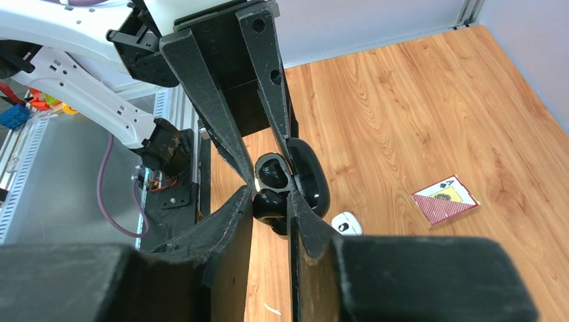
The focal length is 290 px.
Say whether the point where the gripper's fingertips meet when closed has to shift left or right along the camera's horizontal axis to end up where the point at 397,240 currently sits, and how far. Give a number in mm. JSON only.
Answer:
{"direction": "right", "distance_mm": 20}

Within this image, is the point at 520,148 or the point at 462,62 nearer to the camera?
the point at 520,148

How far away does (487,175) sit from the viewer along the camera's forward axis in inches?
20.87

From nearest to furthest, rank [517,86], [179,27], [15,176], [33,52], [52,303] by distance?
[52,303], [179,27], [33,52], [517,86], [15,176]

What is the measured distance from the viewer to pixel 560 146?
0.530 metres

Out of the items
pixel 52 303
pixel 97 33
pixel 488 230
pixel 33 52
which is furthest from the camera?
pixel 488 230

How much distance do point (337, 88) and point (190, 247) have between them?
0.669m

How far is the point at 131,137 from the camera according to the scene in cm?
50.2

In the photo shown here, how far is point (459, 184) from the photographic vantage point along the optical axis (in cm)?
51.1

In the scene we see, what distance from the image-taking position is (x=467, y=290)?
0.098 ft

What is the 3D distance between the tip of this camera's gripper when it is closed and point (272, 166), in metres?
0.027

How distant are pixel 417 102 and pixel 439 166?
0.158 meters

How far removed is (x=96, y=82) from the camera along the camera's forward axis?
1.511 ft

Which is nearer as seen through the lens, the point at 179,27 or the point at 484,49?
the point at 179,27

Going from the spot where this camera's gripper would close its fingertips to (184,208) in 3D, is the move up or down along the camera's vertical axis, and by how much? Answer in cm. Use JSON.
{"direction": "down", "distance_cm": 8.7}

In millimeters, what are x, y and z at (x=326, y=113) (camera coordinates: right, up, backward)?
(103, 105, -665)

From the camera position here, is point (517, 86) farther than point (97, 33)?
Yes

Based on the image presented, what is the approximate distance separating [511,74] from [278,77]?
0.680 m

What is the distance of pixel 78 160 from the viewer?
73.8cm

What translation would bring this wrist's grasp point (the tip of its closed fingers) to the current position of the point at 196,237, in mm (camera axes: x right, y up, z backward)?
(-19, -5, 65)

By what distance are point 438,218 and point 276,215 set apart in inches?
17.62

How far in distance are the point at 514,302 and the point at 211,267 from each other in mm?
56

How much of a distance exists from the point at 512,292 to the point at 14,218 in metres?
0.943

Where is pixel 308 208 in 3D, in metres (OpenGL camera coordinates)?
(0.010, -0.019, -0.113)

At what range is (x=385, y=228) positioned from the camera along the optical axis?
519mm

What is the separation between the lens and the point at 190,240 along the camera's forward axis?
81 millimetres

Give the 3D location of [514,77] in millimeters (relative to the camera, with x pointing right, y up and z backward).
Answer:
(506, 178, -618)
